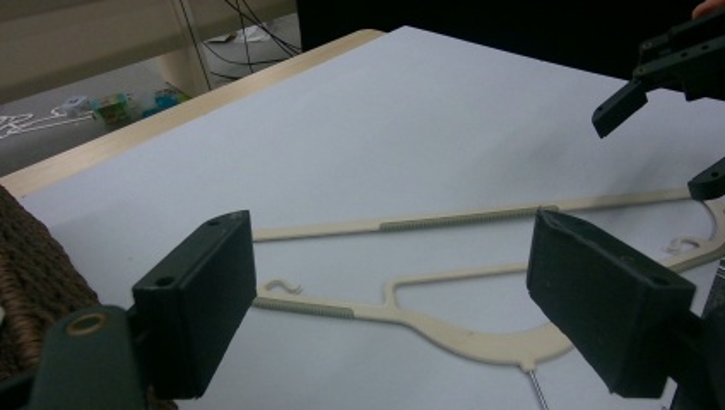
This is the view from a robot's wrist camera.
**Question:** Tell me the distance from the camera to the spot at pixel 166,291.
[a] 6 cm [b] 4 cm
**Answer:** a

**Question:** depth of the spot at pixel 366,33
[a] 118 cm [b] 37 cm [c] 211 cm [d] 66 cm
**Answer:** d

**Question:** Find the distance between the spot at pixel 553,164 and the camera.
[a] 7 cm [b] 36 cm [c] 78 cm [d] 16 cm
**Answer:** b

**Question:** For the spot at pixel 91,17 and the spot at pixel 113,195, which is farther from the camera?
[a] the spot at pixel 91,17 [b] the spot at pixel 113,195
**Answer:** a

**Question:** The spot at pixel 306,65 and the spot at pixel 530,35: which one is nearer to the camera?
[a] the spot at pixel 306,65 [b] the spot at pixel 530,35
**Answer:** a

